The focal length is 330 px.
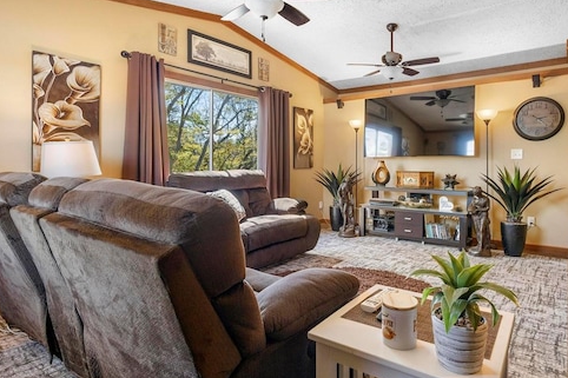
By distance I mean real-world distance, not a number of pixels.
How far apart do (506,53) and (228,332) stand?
491cm

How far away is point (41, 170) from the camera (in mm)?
2904

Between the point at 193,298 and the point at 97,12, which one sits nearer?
the point at 193,298

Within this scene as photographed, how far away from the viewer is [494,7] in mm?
3209

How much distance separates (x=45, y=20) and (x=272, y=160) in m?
2.98

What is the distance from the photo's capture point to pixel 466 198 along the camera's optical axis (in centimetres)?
449

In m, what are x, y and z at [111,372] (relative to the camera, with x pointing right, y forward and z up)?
(-0.67, 1.43, -0.72)

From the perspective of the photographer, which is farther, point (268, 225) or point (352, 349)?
point (268, 225)

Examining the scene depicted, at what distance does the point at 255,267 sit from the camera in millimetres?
3366

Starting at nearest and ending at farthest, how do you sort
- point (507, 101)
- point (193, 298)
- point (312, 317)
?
point (193, 298)
point (312, 317)
point (507, 101)

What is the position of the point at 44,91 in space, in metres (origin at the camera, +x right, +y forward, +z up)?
(-2.14, 3.17, 0.89)

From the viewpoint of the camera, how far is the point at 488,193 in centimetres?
429

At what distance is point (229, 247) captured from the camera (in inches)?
37.9

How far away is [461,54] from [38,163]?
5.02 meters

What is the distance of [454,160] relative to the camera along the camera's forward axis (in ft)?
15.1

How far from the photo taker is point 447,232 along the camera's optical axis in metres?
4.29

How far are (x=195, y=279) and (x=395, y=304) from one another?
0.60 m

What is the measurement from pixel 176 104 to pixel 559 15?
177 inches

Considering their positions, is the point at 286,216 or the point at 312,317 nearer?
the point at 312,317

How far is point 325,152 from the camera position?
616cm

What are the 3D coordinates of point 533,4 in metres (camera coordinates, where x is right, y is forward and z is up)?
(2.56, 3.07, 1.90)

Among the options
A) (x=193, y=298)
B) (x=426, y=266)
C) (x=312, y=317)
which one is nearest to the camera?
(x=193, y=298)

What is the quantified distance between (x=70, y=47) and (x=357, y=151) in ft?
13.5
